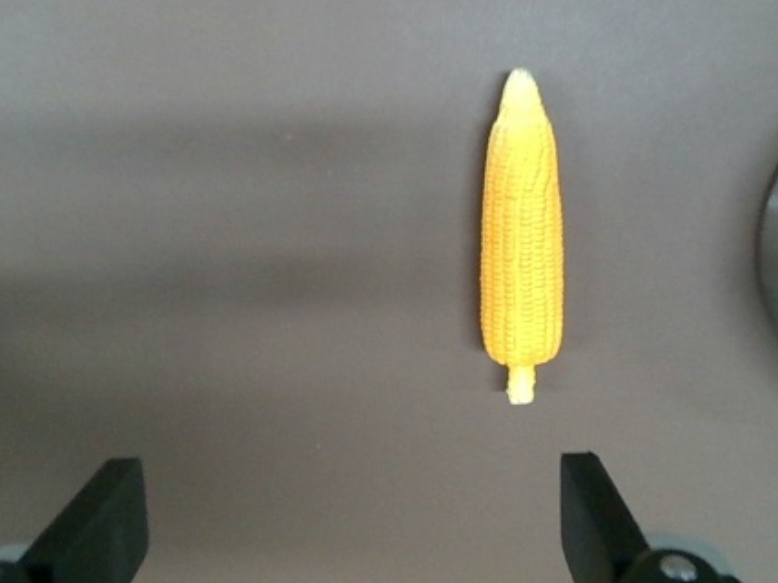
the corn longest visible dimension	20.4 centimeters
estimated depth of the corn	40.5 centimeters
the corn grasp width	4.9 centimeters
